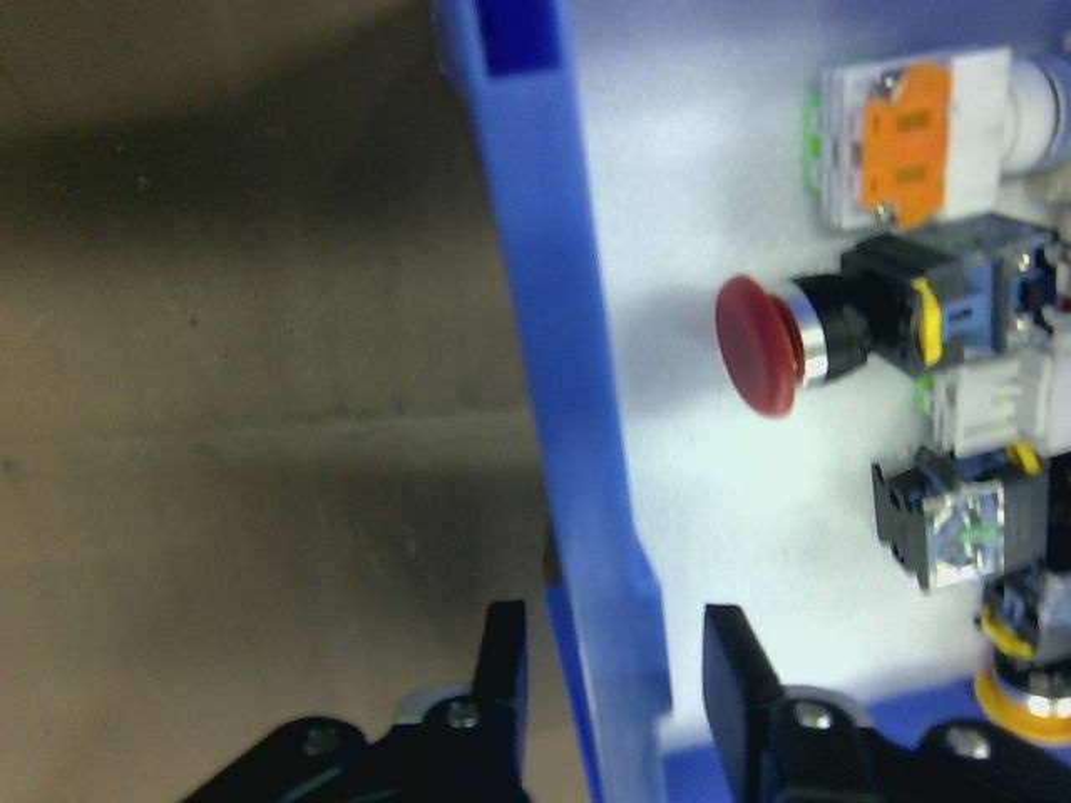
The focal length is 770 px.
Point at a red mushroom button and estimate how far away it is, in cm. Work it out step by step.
Position in the image: (763, 345)
Edges: (736, 276), (782, 415)
Size in the image = sqrt((782 - 736)^2 + (415 - 276)^2) = 146 px
Physical size ≈ 4.0 cm
Distance from the camera = focal length * physical size / size in the image = 770 * 4.0 / 146 = 21.1 cm
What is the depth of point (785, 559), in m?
0.28
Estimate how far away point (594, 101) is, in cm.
20.4
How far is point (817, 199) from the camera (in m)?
0.22
